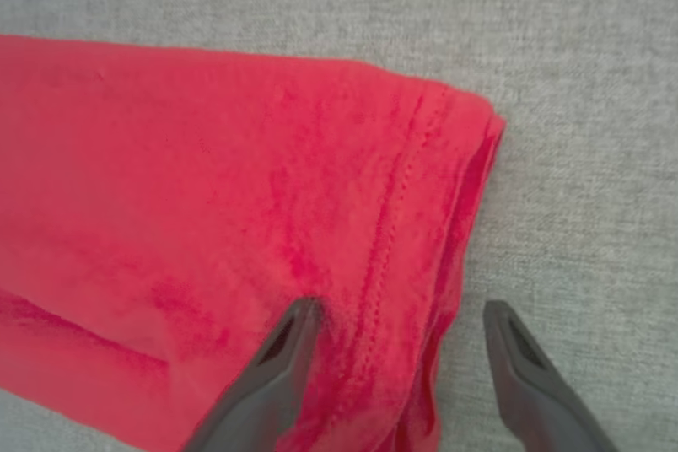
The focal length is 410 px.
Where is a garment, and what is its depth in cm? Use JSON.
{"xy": [110, 194], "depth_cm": 13.9}
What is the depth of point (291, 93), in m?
0.113
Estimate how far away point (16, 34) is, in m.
0.154
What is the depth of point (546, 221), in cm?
10.6
